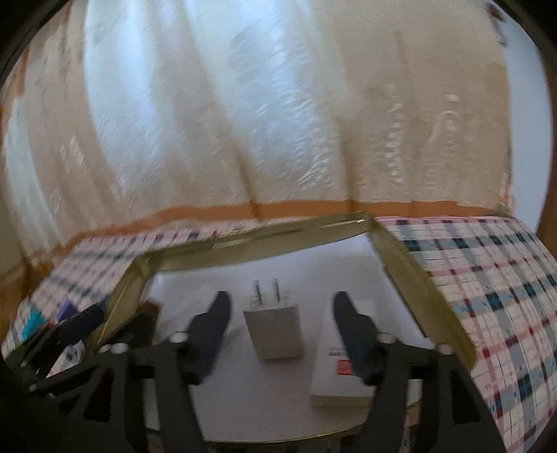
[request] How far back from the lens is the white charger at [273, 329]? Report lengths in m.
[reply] 0.130 m
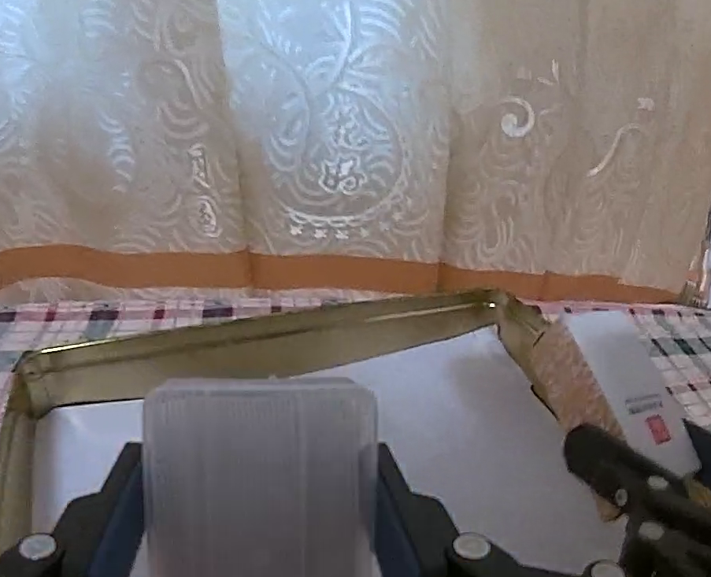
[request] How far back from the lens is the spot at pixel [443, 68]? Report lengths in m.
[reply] 0.298 m
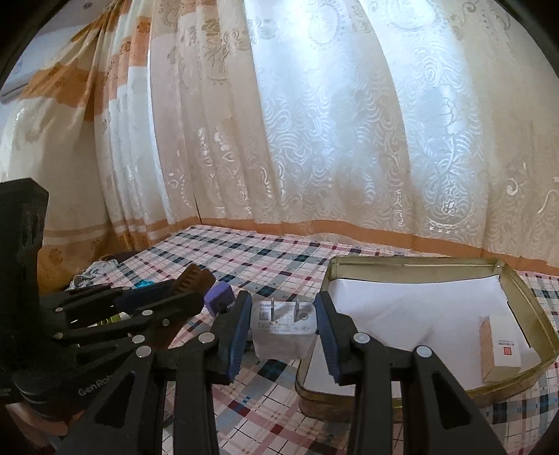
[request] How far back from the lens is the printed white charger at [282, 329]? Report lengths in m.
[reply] 0.112 m
